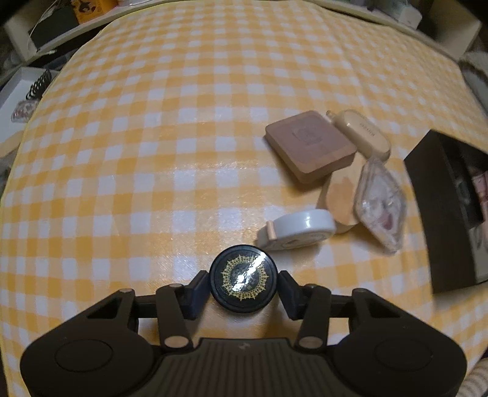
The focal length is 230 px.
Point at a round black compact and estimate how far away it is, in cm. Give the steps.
Position in the image: (243, 277)
Edge pixels: (242, 313), (244, 245)
Size in the image = sqrt((244 - 242)**2 + (313 - 245)**2) = 68 px
True size ~ 4.5 cm
Distance = focal length * true size / size in the image = 230 * 4.5 / 68 = 15.2 cm
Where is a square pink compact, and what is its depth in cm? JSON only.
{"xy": [310, 143], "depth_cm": 19.1}
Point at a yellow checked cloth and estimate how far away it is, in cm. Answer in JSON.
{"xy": [152, 153], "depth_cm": 20.0}
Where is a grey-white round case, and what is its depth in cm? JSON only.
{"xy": [300, 227], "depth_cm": 14.4}
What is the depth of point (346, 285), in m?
0.177
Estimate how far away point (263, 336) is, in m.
0.160
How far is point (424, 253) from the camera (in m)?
0.193
